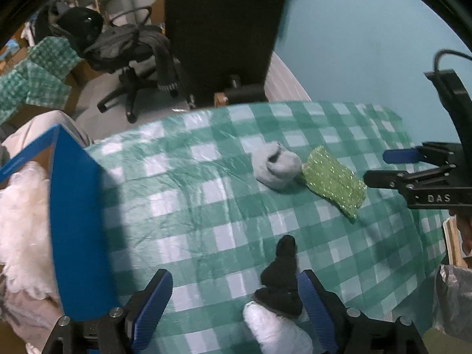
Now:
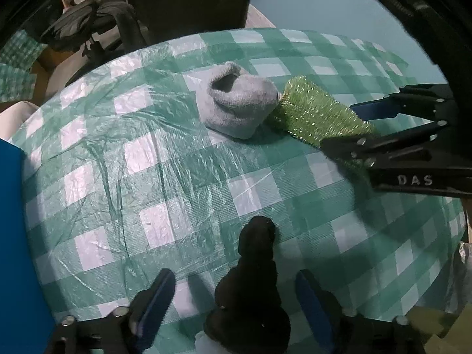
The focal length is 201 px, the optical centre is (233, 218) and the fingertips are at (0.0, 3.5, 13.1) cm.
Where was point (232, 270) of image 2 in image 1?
[271, 264]
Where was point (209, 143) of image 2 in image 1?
[258, 190]
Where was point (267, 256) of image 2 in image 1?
[292, 257]
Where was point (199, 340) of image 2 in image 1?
[247, 308]
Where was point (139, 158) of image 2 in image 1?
[213, 194]
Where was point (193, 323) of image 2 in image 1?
[240, 301]
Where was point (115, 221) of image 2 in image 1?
[194, 231]
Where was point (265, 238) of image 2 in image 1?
[291, 247]
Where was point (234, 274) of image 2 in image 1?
[273, 266]
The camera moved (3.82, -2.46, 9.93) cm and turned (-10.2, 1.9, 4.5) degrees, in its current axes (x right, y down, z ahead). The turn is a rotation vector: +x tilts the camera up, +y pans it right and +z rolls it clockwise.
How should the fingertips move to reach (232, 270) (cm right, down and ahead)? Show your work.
Same point in image 1: (271, 264)
Lens distortion: small
With the camera's turn undone = (271, 264) rotated by (10.2, -1.9, -4.5) degrees = (265, 225)
Parallax in y = 225 − 270 = -45 px
Pixels from centre = 225 − 218 = 7 px
Depth = (focal length × move down − pixels from centre × move ahead) ÷ parallax = (201 × (-2.46) − 7 × 9.93) ÷ (-45) = (-494.46 − 69.51) ÷ (-45) = -563.97 ÷ (-45) = 12.5 cm
Right of the camera = (x − centre x) × depth ÷ focal length = (232 − 233) × 12.5 ÷ 201 = -0.1 cm
Down from the camera = (y − centre y) × depth ÷ focal length = (270 − 218) × 12.5 ÷ 201 = 3.2 cm
Offset = (right, down, depth) − fingertips = (-0.1, 3.2, 12.5) − (0.0, 3.5, 13.1) = (-0.1, -0.3, -0.6) cm
Is that point where the fingertips would close? yes
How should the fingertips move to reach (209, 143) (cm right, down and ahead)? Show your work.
Same point in image 1: (258, 190)
Lens distortion: small
With the camera's turn undone = (258, 190) rotated by (10.2, -1.9, -4.5) degrees = (248, 151)
Parallax in x = 248 − 209 = 39 px
Pixels from centre = 248 − 233 = 15 px
Depth = (focal length × move right − pixels from centre × move ahead) ÷ parallax = (201 × 3.82 − 15 × 9.93) ÷ 39 = (767.82 − 148.95) ÷ 39 = 618.87 ÷ 39 = 15.9 cm
Right of the camera ≈ -2.0 cm
Down from the camera ≈ -6.2 cm
Offset = (right, down, depth) − fingertips = (-2.0, -6.2, 15.9) − (0.0, 3.5, 13.1) = (-2.0, -9.7, 2.8) cm
Is that point where the fingertips would close? no
